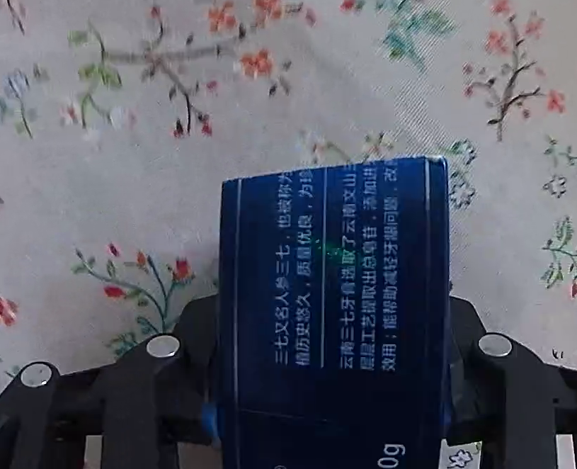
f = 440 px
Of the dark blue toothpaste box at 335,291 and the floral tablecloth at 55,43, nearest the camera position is the dark blue toothpaste box.
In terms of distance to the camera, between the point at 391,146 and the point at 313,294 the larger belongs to the point at 391,146.
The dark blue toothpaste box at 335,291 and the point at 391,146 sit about 76 millimeters from each other.
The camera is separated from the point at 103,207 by 128 millimeters.
